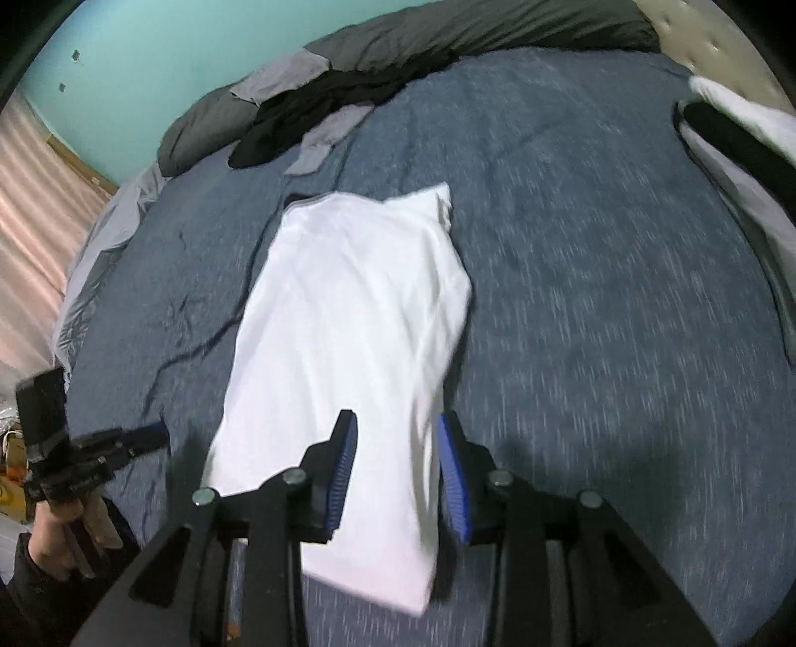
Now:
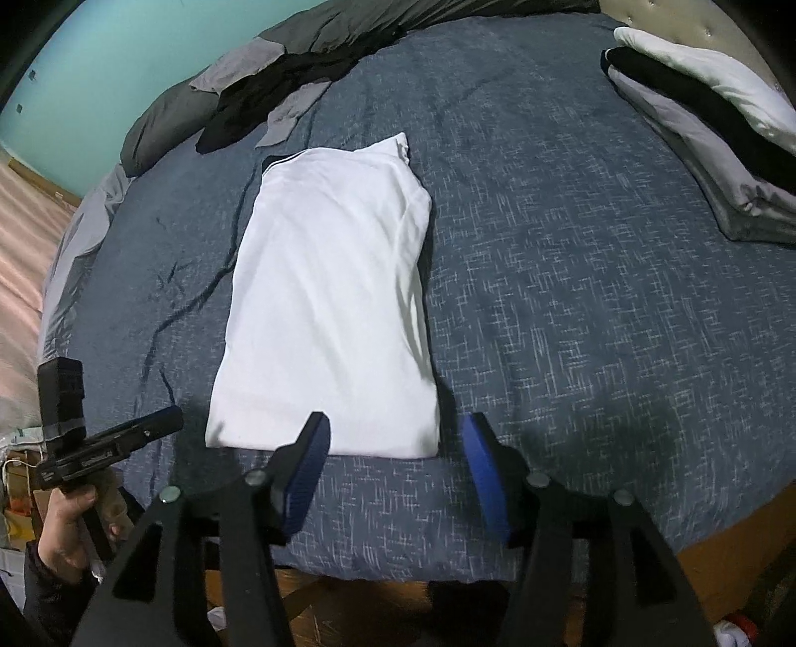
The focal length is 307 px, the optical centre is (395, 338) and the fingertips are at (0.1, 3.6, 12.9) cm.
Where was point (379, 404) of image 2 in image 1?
[371, 552]
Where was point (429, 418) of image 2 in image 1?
[422, 580]
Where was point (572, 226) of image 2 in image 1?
[634, 350]
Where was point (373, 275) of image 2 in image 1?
[387, 387]
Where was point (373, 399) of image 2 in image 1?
[366, 544]
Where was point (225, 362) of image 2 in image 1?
[221, 431]
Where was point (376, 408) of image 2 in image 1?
[368, 554]
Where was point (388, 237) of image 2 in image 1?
[411, 337]
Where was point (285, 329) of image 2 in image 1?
[282, 425]
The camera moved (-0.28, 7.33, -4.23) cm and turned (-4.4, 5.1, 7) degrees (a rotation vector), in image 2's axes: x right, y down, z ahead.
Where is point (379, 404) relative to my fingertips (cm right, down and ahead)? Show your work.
Same point in image 1: (371, 552)
Lens distortion: too large to triangulate
Estimated depth ~ 20.7 cm
Right of the camera = (x - centre x) * depth / focal length = (379 - 395) * 20.7 / 307 = -1.1 cm
Down from the camera = (y - centre y) * depth / focal length = (404 - 338) * 20.7 / 307 = 4.5 cm
From the fingertips = (right, down, depth) - fingertips = (-1.1, 4.5, 20.7) - (0.1, 3.6, 12.9) = (-1.2, 0.9, 7.8) cm
Would closing now pinch that exact spot? no
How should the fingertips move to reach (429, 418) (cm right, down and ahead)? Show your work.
Same point in image 1: (422, 580)
Lens distortion: too large to triangulate
Estimated depth ~ 19.1 cm
Right of the camera = (x - centre x) * depth / focal length = (429 - 395) * 19.1 / 307 = 2.1 cm
Down from the camera = (y - centre y) * depth / focal length = (418 - 338) * 19.1 / 307 = 5.0 cm
From the fingertips = (right, down, depth) - fingertips = (2.1, 5.0, 19.1) - (0.1, 3.6, 12.9) = (2.0, 1.4, 6.2) cm
Would closing now pinch that exact spot? no
